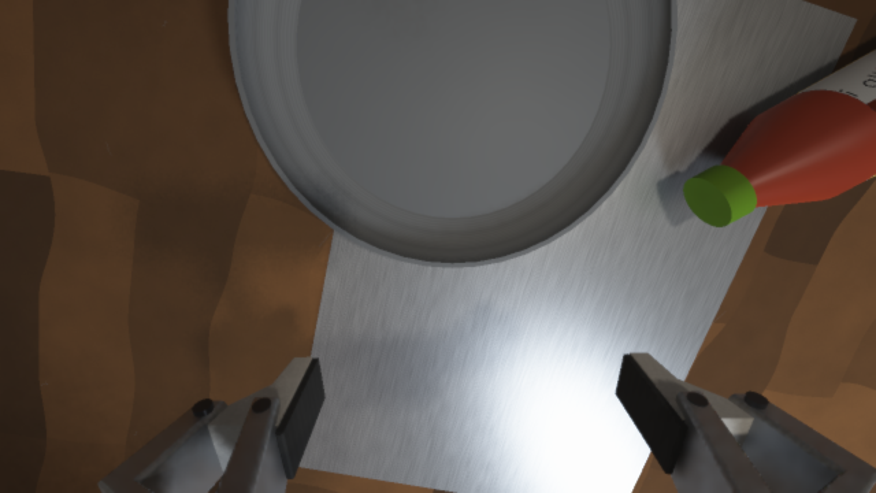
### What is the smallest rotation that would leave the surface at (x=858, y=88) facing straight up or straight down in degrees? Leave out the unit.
56

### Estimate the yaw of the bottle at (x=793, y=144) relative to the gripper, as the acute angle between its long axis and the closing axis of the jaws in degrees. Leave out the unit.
29

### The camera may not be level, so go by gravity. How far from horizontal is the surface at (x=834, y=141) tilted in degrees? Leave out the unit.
31

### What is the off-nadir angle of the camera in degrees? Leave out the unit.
15

